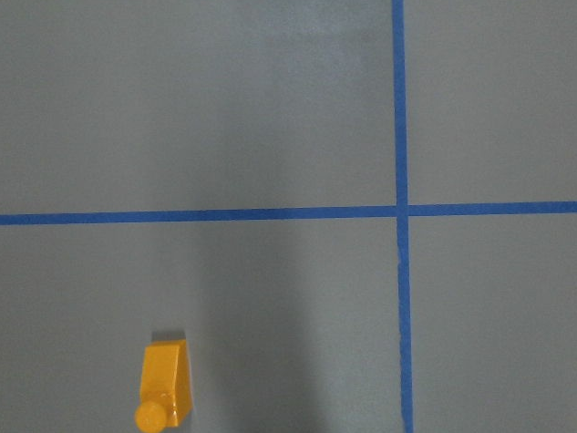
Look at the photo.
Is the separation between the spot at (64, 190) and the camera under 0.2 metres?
No
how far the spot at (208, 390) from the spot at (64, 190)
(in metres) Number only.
0.23
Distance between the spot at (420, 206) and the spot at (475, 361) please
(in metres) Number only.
0.14
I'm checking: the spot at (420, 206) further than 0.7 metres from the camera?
No
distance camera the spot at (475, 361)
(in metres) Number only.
0.37
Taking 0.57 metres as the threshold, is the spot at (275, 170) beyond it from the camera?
No
